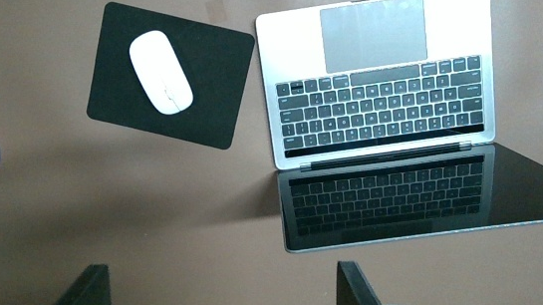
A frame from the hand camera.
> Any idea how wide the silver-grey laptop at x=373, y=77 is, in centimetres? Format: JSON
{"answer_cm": 20.3}
